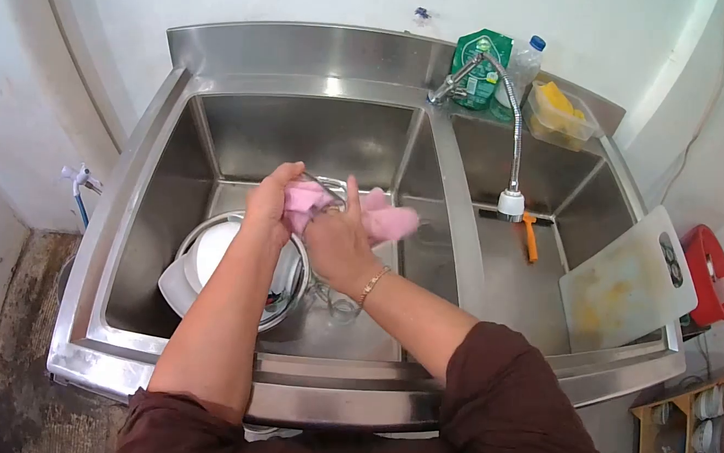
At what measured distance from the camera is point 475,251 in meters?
0.494

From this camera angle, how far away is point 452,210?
0.533 m

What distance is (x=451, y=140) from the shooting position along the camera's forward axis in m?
0.621

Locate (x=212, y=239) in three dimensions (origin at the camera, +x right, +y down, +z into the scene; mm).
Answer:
(-274, 21, 576)

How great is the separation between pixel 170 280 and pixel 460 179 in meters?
0.554

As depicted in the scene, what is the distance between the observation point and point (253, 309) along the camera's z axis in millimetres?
340

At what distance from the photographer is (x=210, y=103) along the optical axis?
77.7 cm

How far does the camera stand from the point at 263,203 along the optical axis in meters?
0.385

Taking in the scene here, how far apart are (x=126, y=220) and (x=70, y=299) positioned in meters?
0.156

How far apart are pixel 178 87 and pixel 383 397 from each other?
81.7cm

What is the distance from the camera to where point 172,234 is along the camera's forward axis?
631mm

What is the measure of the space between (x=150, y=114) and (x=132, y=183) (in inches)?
7.04

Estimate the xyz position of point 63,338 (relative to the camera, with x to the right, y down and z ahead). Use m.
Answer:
(-0.399, 0.148, 0.301)

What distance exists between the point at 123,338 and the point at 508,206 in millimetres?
638

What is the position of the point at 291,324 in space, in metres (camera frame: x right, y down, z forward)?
(-0.153, 0.217, 0.711)

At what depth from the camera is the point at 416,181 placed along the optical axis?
876mm

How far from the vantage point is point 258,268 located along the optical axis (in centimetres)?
36.3
